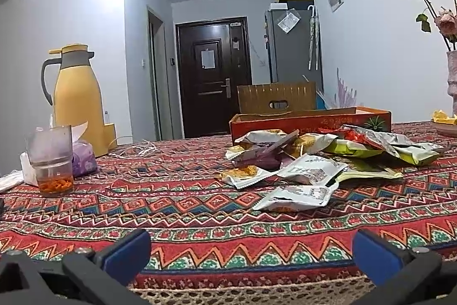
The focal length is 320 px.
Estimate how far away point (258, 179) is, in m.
0.42
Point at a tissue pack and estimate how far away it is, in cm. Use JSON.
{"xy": [84, 160], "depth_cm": 55.8}
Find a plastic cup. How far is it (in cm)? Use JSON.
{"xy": [52, 160], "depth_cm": 42.5}
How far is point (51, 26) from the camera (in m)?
2.69
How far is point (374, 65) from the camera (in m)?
1.89
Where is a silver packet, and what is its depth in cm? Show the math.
Position in the image: (298, 199)
Edges: (259, 200), (331, 196)
Size in the image = sqrt((331 - 259)^2 + (200 - 196)^2) = 72 px
Real size: about 7.7 cm
Distance from the camera = focal length * real size / size in the image = 320 * 7.7 / 72 = 34.2 cm
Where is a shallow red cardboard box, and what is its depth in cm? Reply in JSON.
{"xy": [310, 123], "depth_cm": 60.6}
